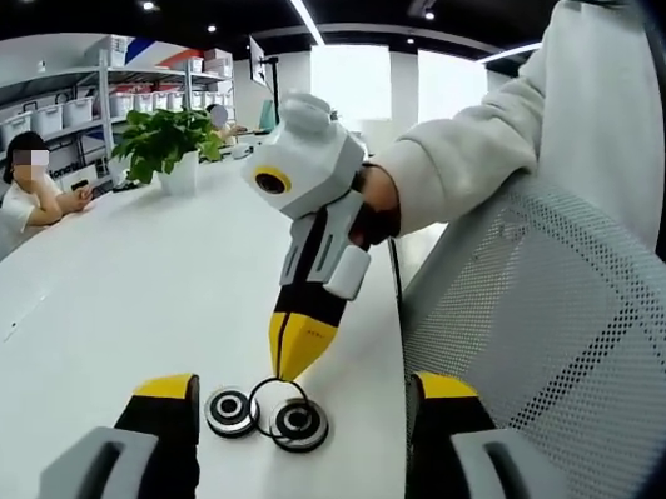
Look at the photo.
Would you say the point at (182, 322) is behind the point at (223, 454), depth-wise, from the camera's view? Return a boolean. True
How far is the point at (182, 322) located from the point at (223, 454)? 168 millimetres
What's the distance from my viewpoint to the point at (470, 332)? 203 millimetres
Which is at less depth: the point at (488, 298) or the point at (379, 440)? The point at (379, 440)
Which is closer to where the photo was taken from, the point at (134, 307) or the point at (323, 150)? The point at (323, 150)
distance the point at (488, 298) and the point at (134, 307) 407 millimetres
